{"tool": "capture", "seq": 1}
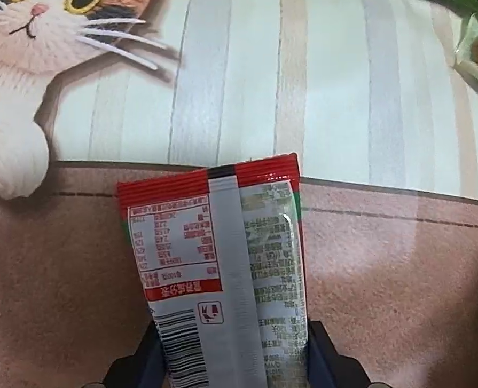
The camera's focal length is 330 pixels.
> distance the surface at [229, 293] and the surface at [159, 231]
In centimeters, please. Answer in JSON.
{"estimate_cm": 2.8}
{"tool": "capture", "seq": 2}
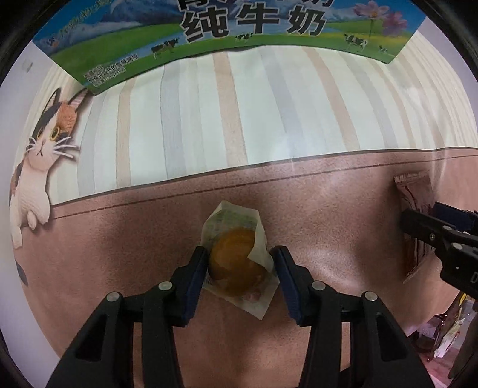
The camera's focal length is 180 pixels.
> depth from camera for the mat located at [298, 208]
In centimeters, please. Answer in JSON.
{"estimate_cm": 11.8}
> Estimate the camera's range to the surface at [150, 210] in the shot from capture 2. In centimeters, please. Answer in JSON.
{"estimate_cm": 12.0}
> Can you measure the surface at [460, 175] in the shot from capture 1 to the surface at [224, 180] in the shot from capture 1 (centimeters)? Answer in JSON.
{"estimate_cm": 11.3}
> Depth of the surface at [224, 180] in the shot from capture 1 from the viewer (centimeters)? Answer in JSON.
{"estimate_cm": 9.6}
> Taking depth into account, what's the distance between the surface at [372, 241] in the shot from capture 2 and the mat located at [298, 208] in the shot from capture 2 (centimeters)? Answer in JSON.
{"estimate_cm": 7.0}
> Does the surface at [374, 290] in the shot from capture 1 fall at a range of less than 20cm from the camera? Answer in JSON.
{"estimate": true}
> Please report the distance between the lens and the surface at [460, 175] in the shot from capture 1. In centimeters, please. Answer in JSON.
{"estimate_cm": 12.8}
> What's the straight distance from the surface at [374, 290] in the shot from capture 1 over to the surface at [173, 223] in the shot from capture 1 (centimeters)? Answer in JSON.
{"estimate_cm": 8.8}
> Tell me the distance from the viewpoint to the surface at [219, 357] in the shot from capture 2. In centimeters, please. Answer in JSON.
{"estimate_cm": 10.7}
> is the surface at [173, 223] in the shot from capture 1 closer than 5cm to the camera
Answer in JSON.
{"estimate": false}
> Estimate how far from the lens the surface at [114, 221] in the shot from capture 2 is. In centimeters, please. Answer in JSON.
{"estimate_cm": 12.0}
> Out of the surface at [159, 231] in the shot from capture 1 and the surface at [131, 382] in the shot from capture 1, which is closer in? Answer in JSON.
{"estimate": "surface at [131, 382] in the shot from capture 1"}
